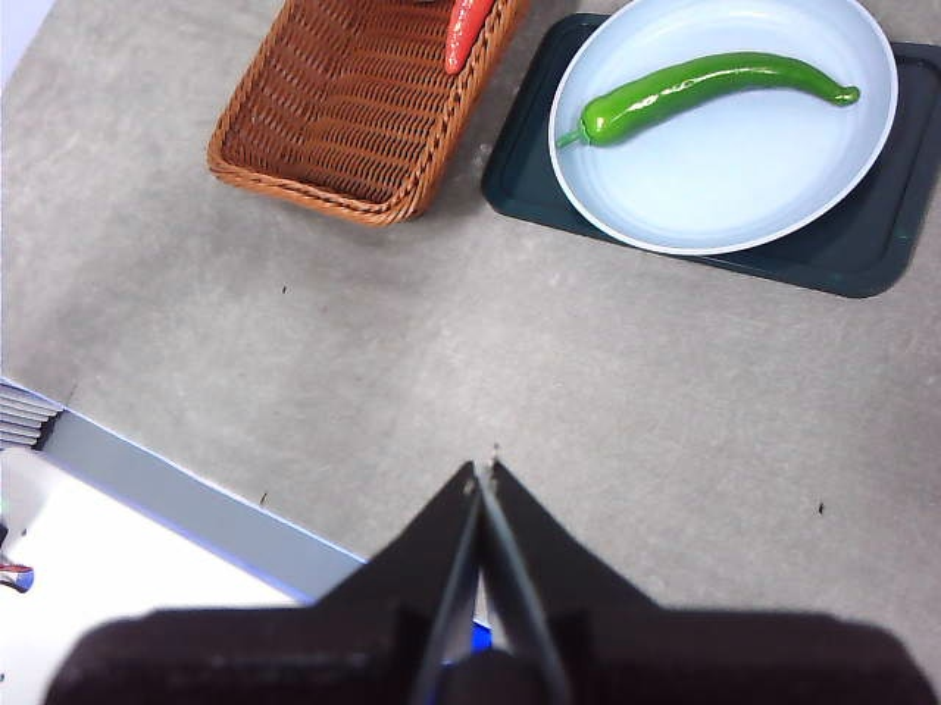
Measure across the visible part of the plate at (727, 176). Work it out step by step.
True size ≈ 19.3 cm
Edges: (549, 127), (890, 127)
Size in pixels = 890 - 549 = 341 px
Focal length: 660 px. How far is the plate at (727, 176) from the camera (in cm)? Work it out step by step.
Depth = focal length · true size / size in pixels = 660 · 19.3 / 341 = 37.4 cm
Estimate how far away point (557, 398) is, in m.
0.41
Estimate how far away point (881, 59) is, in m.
0.37
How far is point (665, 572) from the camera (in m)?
0.36
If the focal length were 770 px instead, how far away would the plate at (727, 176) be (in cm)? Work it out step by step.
Depth = focal length · true size / size in pixels = 770 · 19.3 / 341 = 43.6 cm
